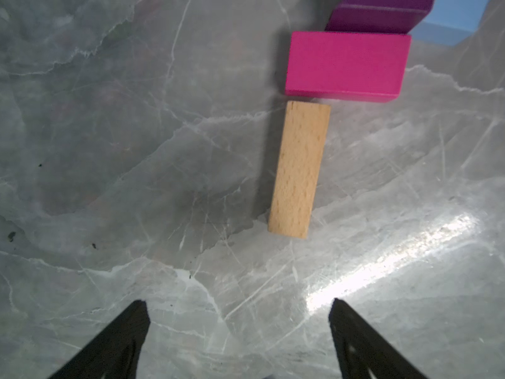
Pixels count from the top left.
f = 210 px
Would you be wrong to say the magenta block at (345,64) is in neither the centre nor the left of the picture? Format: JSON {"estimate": "no"}
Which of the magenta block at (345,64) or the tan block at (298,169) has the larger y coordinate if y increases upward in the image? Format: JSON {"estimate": "the magenta block"}
